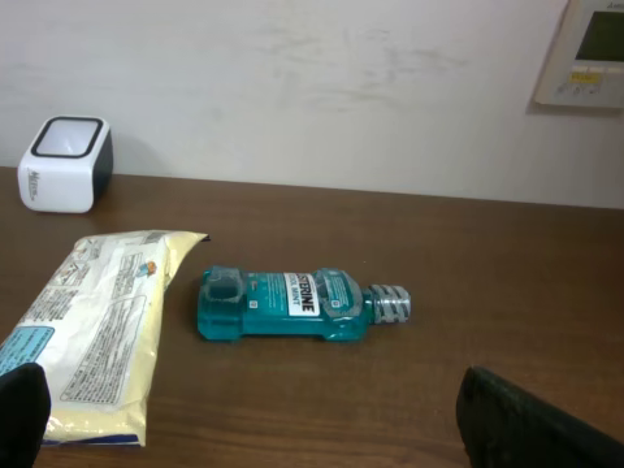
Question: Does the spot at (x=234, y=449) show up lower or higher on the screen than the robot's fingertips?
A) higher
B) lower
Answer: B)

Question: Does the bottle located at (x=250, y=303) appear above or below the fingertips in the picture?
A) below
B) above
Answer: B)

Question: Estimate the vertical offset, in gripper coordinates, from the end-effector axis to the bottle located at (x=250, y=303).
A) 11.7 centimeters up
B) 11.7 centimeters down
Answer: B)

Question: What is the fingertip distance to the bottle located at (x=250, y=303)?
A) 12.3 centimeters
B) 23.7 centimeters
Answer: B)

